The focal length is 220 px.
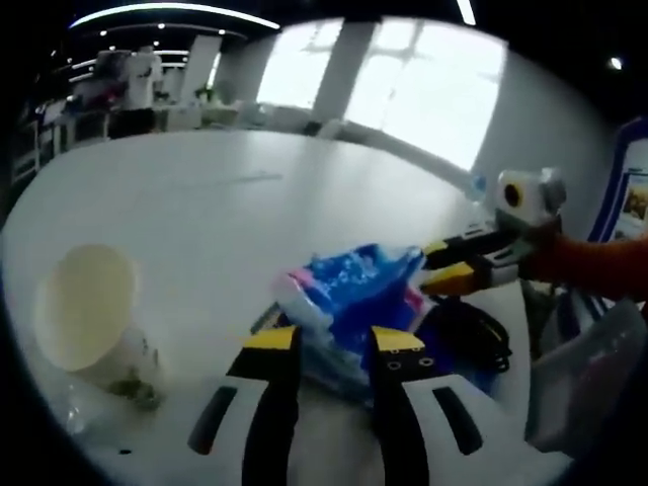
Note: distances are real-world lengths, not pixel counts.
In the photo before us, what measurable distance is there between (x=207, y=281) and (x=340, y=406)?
149 millimetres

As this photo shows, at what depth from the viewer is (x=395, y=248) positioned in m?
0.320

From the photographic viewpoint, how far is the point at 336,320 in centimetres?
11.3

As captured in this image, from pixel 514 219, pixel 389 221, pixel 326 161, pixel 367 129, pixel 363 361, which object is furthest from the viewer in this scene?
pixel 367 129

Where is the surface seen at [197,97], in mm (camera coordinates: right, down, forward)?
(-1896, -1972, 2097)

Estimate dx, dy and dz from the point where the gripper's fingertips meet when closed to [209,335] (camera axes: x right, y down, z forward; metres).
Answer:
(-0.087, 0.021, 0.002)

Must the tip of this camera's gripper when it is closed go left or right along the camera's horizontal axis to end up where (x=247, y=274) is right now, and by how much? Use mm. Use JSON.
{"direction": "left", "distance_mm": 78}

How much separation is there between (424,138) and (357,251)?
7.831ft

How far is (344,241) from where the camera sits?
295 millimetres

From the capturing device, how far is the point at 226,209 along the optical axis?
0.896ft

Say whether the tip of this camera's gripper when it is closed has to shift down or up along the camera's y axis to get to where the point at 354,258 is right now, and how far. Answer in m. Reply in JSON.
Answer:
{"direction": "up", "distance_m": 0.033}

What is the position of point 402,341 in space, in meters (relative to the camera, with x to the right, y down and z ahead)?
(0.033, 0.050, 0.091)

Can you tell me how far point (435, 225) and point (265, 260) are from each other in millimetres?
428

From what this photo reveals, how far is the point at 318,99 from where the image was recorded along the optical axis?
274.7 cm

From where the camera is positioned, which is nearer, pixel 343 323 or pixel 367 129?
pixel 343 323

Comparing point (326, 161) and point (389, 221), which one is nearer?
point (389, 221)

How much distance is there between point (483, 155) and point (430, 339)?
2311mm

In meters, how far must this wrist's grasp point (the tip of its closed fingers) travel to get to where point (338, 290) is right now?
0.021

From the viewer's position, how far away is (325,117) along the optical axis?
2.748 metres

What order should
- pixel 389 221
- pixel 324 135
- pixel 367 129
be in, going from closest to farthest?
pixel 389 221, pixel 324 135, pixel 367 129

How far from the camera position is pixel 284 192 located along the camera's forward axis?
0.373 metres

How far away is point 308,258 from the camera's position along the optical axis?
24.0 cm

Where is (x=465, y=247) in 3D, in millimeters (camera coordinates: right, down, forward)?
(144, 10, 202)

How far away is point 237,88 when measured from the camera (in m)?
3.827

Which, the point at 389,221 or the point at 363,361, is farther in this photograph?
the point at 389,221

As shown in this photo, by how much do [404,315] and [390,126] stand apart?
8.586 feet

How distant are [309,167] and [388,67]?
254.2cm
